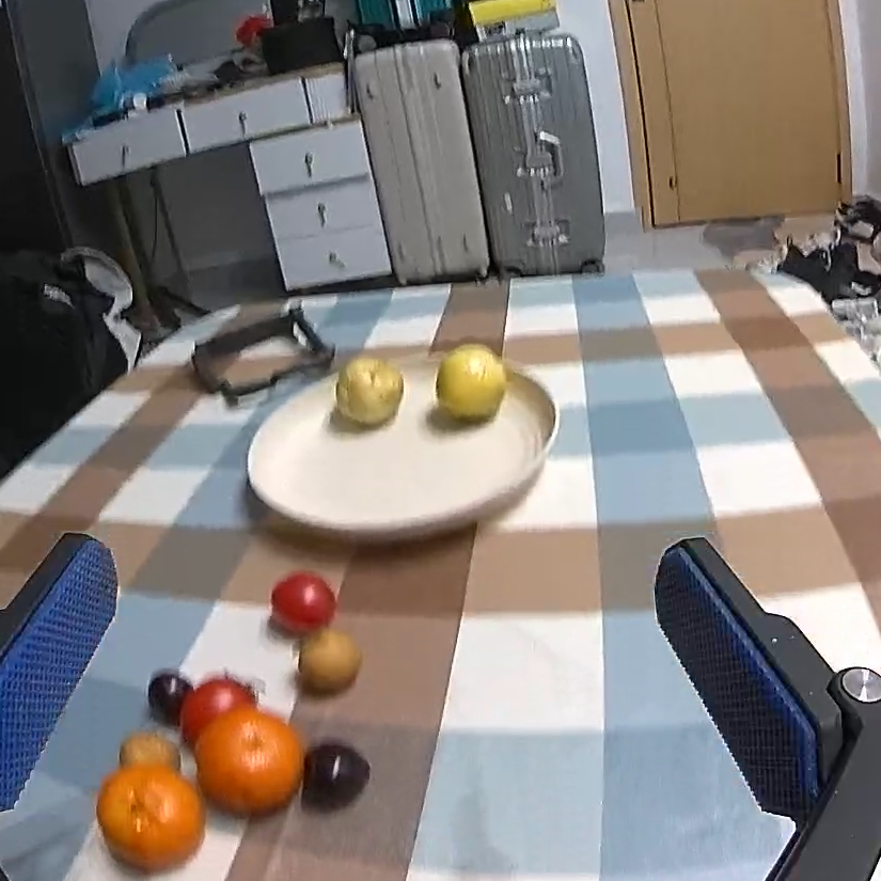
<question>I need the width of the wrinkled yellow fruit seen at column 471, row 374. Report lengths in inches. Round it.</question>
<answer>Approximately 2in.</answer>
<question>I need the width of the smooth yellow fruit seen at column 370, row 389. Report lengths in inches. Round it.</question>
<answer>Approximately 2in.</answer>
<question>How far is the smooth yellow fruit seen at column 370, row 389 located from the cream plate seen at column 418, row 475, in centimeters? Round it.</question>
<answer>approx 8cm</answer>
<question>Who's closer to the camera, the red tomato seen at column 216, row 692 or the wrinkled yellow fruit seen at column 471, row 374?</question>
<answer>That would be the red tomato.</answer>
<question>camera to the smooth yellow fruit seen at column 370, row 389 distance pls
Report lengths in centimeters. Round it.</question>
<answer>That's 45cm.</answer>
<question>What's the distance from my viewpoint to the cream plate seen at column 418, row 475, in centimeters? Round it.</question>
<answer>41cm, roughly.</answer>
